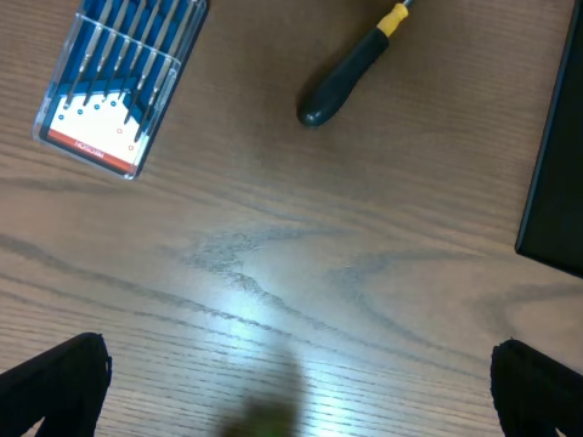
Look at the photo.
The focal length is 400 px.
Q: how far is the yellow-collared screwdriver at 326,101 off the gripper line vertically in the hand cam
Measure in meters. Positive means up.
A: +0.028
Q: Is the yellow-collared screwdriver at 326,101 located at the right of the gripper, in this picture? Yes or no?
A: Yes.
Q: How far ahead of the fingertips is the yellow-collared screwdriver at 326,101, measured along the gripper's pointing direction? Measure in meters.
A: 0.191
